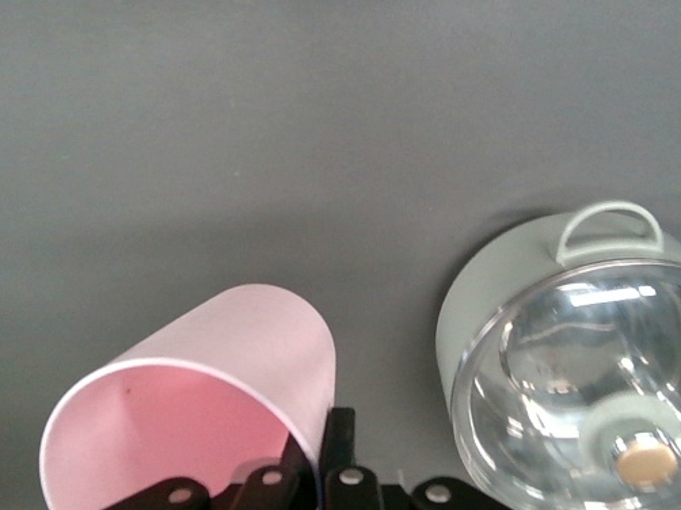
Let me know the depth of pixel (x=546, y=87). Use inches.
17.2 inches.
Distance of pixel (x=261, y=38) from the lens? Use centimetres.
44.4 centimetres.
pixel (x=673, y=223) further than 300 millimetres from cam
Yes.
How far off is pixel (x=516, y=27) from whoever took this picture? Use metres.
0.424 metres.
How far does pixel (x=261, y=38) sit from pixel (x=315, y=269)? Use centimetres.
21.1 centimetres.
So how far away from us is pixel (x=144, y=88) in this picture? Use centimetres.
46.5 centimetres.
